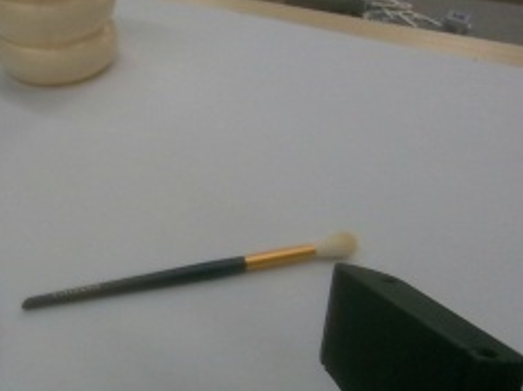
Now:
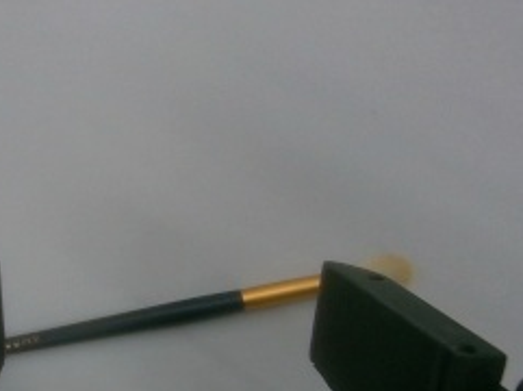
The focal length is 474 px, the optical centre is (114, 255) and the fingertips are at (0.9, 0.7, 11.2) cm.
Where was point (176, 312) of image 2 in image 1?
[184, 274]
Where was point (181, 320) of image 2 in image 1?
[189, 279]
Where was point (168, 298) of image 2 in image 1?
[173, 263]
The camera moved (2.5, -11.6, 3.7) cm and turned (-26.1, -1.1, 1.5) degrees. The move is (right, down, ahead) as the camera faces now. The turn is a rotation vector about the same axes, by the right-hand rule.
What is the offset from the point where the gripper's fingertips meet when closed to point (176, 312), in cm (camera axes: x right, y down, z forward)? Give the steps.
Match in image 1: (184, 274)
Lens distortion: small
With the camera's turn undone = (184, 274) rotated by (26.1, 1.1, -1.5) degrees = (198, 43)
Disparity in y = 43 - 312 = -269 px
Pixels from centre = 43 - 255 = -212 px
Depth = (focal length × move down - pixels from centre × move ahead) / disparity = (474 × (-11.6) - (-212) × 3.7) / (-269) = (-5498.4 - (-784.4)) / (-269) = -4714 / (-269) = 17.5 cm
Right of the camera = (x - centre x) × depth / focal length = (176 - 114) × 17.5 / 474 = 2.3 cm
Down from the camera = (y - centre y) × depth / focal length = (312 - 255) × 17.5 / 474 = 2.1 cm
Offset = (right, down, depth) - fingertips = (2.3, 2.1, 17.5) - (0.9, 0.7, 11.2) = (1.4, 1.4, 6.3) cm
Between the fingers? no
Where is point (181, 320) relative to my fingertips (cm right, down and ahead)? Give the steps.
Match in image 1: (189, 279)
Lens distortion: small
With the camera's turn undone = (189, 279) rotated by (26.1, 1.1, -1.5) degrees = (203, 49)
Disparity in y = 49 - 320 = -271 px
Pixels from centre = 49 - 255 = -206 px
Depth = (focal length × move down - pixels from centre × move ahead) / disparity = (474 × (-11.6) - (-206) × 3.7) / (-271) = (-5498.4 - (-762.2)) / (-271) = -4736.2 / (-271) = 17.5 cm
Right of the camera = (x - centre x) × depth / focal length = (181 - 114) × 17.5 / 474 = 2.5 cm
Down from the camera = (y - centre y) × depth / focal length = (320 - 255) × 17.5 / 474 = 2.4 cm
Offset = (right, down, depth) - fingertips = (2.5, 2.4, 17.5) - (0.9, 0.7, 11.2) = (1.6, 1.7, 6.3) cm
Between the fingers? no
